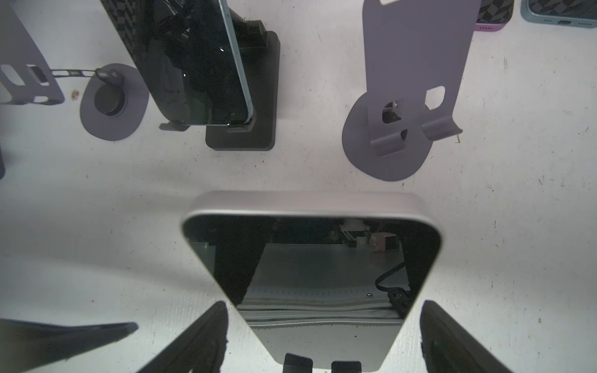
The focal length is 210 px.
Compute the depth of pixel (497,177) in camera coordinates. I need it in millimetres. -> It's 186 mm away.
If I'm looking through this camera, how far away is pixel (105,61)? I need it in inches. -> Its depth is about 9.8 in.
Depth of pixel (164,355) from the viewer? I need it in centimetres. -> 6.1 cm from the camera.
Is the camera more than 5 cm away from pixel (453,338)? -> Yes.
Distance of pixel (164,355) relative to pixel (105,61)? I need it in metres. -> Roughly 0.344 m in a straight line.
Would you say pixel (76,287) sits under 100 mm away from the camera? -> No.
